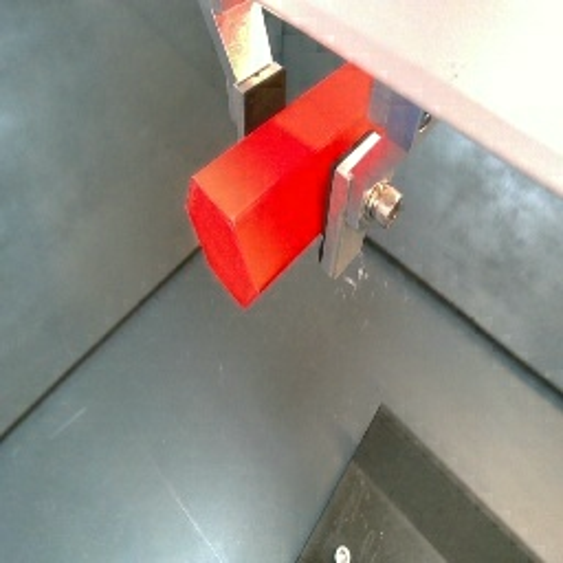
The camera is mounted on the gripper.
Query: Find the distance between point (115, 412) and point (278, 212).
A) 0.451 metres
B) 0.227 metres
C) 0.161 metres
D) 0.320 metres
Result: B) 0.227 metres
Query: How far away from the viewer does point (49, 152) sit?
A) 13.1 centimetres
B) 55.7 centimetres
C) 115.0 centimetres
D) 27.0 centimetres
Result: D) 27.0 centimetres
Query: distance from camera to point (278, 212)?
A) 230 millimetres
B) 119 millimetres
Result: B) 119 millimetres
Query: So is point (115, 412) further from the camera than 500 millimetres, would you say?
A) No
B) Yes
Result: A) No
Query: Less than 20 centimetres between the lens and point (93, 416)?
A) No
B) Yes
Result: A) No
